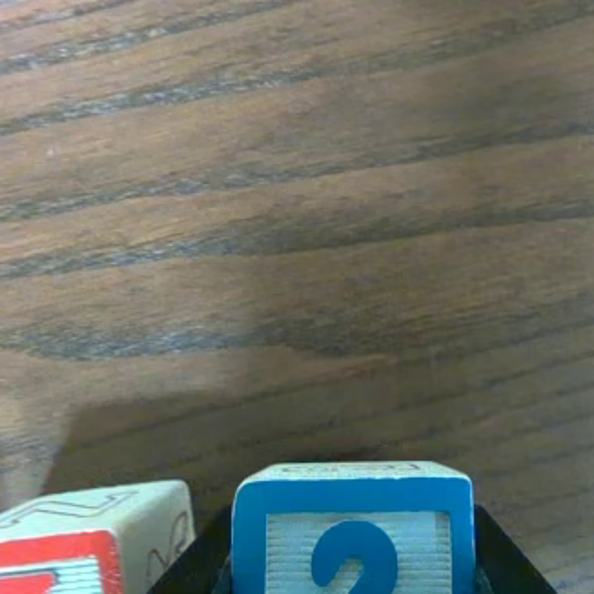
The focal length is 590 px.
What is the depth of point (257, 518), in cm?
7.4
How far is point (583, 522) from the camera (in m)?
0.106
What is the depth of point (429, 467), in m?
0.088
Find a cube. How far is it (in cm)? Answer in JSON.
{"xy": [350, 529], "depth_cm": 7.3}
